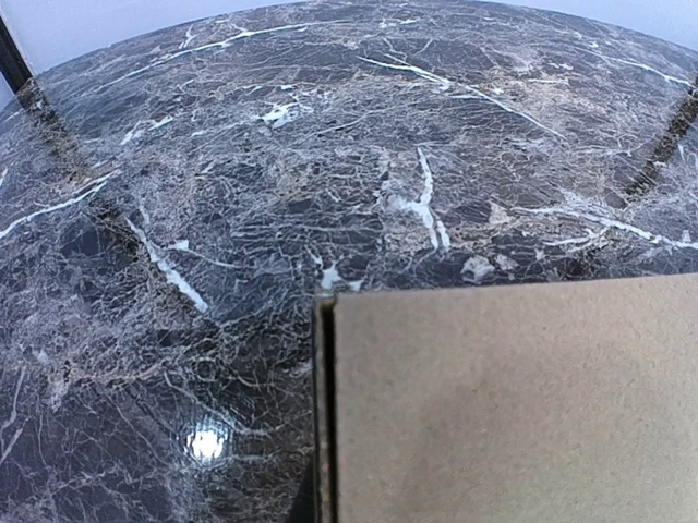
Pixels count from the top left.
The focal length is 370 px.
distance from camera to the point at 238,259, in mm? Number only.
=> 172
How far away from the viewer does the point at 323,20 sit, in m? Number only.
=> 0.324
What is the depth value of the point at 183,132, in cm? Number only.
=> 23.2
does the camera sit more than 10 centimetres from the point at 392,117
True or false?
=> true
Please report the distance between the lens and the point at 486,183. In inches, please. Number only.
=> 7.5
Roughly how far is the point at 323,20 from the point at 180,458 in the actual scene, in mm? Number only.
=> 382
